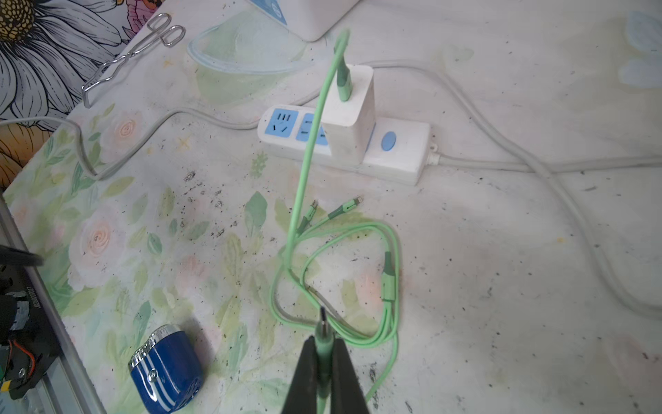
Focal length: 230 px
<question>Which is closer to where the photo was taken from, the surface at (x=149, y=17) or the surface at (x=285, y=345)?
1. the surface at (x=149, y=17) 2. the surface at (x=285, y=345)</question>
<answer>2. the surface at (x=285, y=345)</answer>
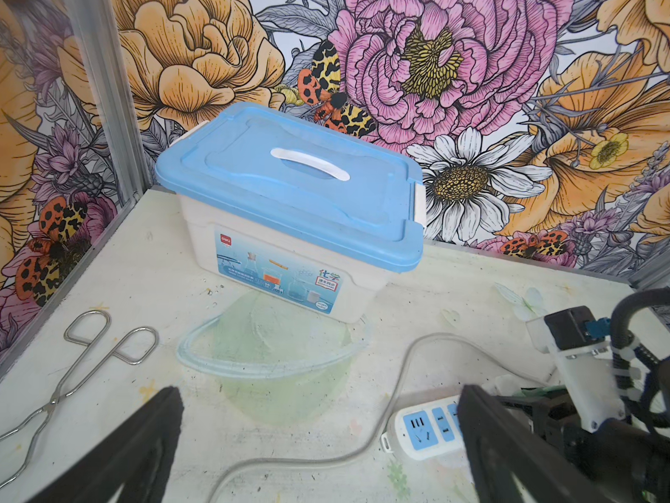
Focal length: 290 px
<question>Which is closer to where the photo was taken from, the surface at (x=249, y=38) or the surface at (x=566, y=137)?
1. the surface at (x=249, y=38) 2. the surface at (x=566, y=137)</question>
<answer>1. the surface at (x=249, y=38)</answer>
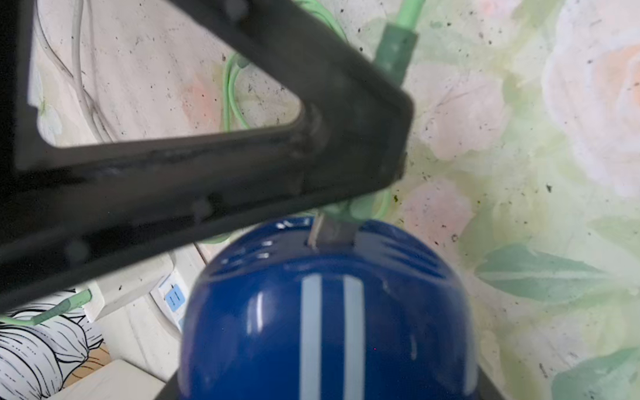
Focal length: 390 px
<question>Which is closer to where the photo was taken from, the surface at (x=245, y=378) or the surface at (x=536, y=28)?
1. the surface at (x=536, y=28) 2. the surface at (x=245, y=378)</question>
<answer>2. the surface at (x=245, y=378)</answer>
